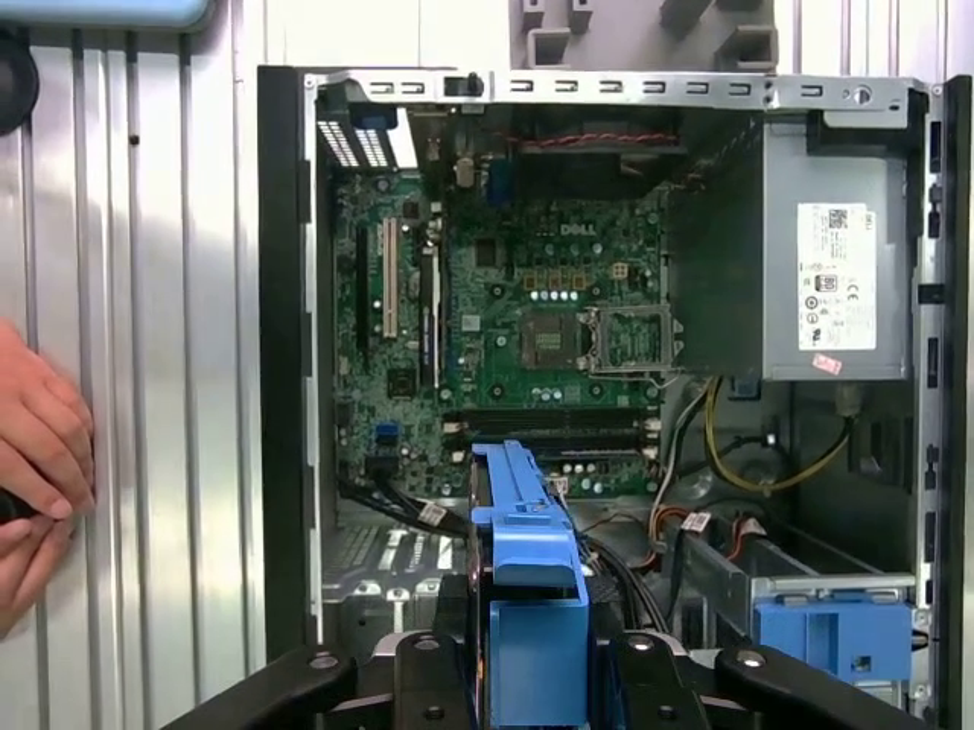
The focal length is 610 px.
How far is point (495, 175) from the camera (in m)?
0.43
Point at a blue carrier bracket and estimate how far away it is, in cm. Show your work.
Position in the image: (539, 622)
Opposite edges: (495, 588), (583, 580)
Size in the image = √((583 - 495)² + (588 - 580)²) = 88 px
True size ≈ 2.0 cm
Depth = focal length · true size / size in the image = 610 · 2.0 / 88 = 13.9 cm
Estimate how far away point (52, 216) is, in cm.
45.7
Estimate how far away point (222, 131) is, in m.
0.46
